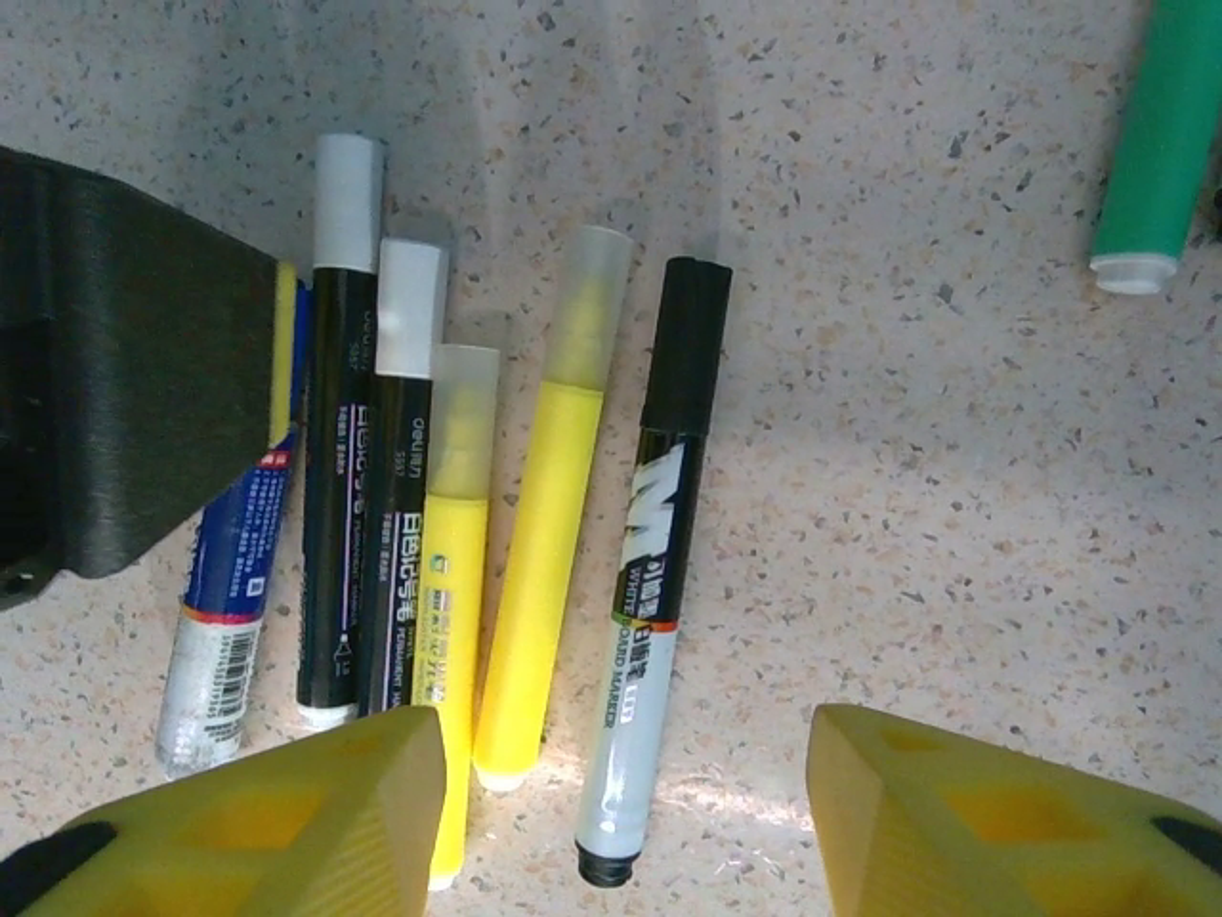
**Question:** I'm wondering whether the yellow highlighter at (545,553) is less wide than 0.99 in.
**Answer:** yes

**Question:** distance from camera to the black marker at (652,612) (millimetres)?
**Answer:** 165 mm

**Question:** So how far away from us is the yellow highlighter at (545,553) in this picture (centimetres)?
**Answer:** 17.3 cm

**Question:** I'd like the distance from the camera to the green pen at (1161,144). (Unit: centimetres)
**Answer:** 14.4 cm

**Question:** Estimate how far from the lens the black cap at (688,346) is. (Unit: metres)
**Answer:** 0.163 m

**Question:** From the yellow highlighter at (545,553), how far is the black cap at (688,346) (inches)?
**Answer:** 2.2 in

